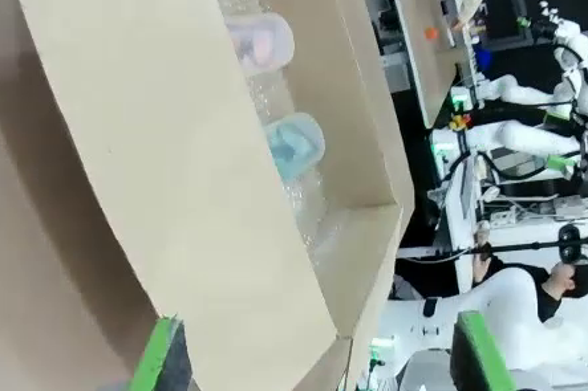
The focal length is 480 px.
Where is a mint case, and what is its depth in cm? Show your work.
Position in the image: (295, 146)
Endpoints: (283, 117), (308, 168)
Size in the image = sqrt((308 - 283)^2 + (168 - 117)^2) = 57 px
Real size: about 6.4 cm
Distance from the camera = focal length * real size / size in the image = 480 * 6.4 / 57 = 53.9 cm
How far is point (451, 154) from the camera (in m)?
2.187
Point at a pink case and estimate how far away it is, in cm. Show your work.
Position in the image: (259, 39)
Endpoints: (255, 14), (269, 71)
Size in the image = sqrt((269 - 255)^2 + (71 - 14)^2) = 59 px
Real size: about 6.1 cm
Distance from the camera = focal length * real size / size in the image = 480 * 6.1 / 59 = 49.6 cm
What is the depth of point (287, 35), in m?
0.516
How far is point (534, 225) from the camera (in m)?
4.677
